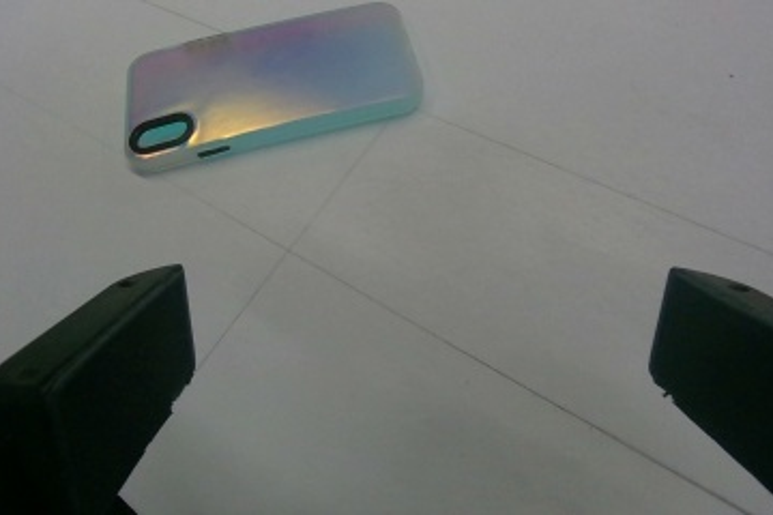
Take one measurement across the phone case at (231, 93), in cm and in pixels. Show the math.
True size ~ 14.9 cm
Edges: (125, 119), (413, 50)
Size in pixels = sqrt((413 - 125)**2 + (119 - 50)**2) = 296 px
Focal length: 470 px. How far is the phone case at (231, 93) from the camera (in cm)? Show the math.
Distance = focal length * true size / size in pixels = 470 * 14.9 / 296 = 23.7 cm
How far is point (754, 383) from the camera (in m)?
0.072
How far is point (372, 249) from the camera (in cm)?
19.7
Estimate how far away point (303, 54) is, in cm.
23.9
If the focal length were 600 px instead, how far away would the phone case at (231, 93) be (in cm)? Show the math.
Distance = focal length * true size / size in pixels = 600 * 14.9 / 296 = 30.2 cm
